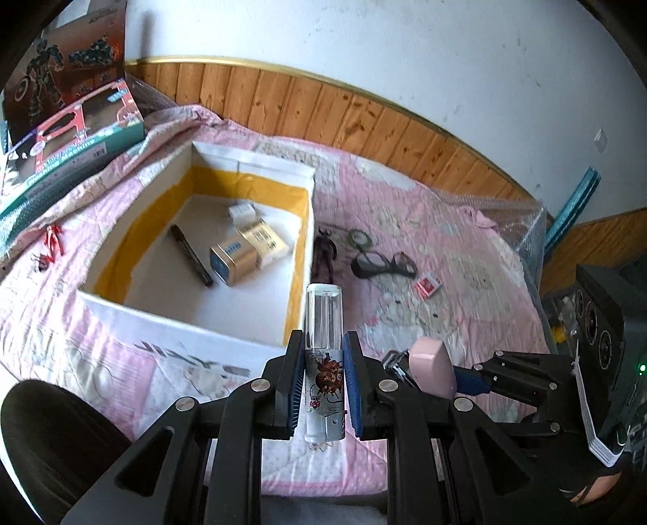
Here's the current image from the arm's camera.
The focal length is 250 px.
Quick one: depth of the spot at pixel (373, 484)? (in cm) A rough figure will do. 23 cm, roughly.
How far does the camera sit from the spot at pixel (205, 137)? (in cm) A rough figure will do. The camera is 58 cm from the spot at pixel (205, 137).
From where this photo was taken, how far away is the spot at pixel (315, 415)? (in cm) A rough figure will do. It's roughly 10 cm from the lens.
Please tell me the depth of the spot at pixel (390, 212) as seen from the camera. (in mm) Roughly 614 mm from the viewpoint.
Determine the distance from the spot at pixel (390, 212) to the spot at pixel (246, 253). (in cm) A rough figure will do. Around 42 cm.
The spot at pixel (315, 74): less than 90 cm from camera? Yep.
